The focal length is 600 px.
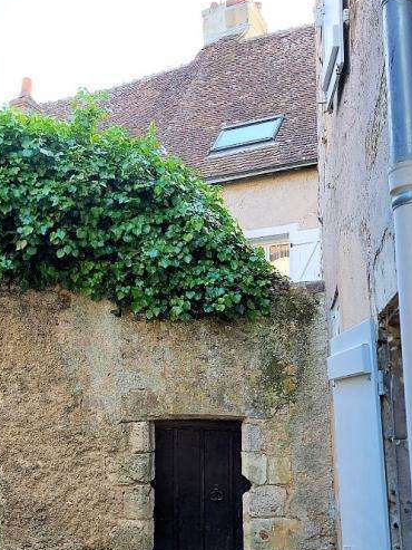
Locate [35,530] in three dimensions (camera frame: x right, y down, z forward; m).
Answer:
(-1.61, 2.41, 5.51)

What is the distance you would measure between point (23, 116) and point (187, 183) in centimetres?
173

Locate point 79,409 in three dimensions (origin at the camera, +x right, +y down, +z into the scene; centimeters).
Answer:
(-122, 130, 571)

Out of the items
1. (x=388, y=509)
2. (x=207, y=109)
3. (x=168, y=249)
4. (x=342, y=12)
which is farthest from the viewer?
(x=207, y=109)

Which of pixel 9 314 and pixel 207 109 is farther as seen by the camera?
pixel 207 109

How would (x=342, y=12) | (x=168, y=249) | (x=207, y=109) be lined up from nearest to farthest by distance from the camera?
(x=342, y=12)
(x=168, y=249)
(x=207, y=109)

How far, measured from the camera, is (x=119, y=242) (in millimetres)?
5825

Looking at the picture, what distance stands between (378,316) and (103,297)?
146 inches

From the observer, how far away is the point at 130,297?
5.77 metres

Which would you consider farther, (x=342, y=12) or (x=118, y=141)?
(x=118, y=141)

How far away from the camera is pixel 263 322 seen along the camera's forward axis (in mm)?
5732

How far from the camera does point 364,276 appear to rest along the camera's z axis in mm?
2995

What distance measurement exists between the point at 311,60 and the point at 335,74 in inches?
302

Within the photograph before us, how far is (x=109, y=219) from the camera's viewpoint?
587cm

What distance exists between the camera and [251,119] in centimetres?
1024

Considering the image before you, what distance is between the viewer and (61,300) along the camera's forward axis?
19.4ft

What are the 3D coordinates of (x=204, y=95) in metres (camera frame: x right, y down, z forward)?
(-0.03, -3.34, 11.56)

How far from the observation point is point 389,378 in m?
2.48

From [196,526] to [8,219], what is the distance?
347 cm

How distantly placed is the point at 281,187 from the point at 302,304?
355 cm

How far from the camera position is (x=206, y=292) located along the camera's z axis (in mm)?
5614

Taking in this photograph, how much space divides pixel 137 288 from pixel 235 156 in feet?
14.8

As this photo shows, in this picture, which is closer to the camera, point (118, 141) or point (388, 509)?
point (388, 509)
